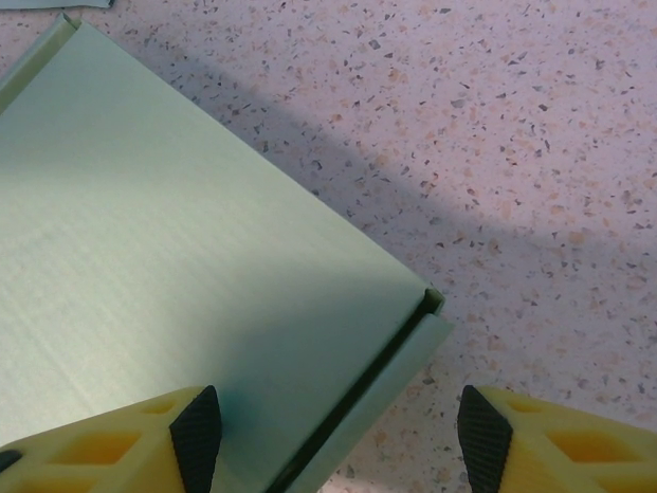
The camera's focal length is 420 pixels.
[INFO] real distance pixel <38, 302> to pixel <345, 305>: 83 mm.
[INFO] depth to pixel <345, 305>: 95 mm.
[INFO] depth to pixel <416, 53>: 152 mm.
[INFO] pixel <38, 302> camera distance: 110 mm.
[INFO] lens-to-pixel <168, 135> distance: 116 mm.
